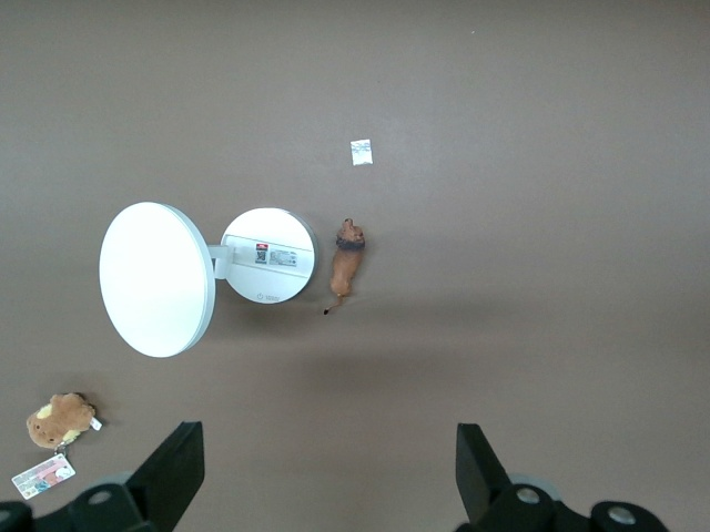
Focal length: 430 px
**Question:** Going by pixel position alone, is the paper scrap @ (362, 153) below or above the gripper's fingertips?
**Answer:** Above.

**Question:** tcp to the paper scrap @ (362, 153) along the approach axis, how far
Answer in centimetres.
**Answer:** 39.1cm.

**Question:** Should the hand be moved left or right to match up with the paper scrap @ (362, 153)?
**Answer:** Right.

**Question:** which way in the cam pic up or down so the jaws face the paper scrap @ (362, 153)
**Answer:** Up.

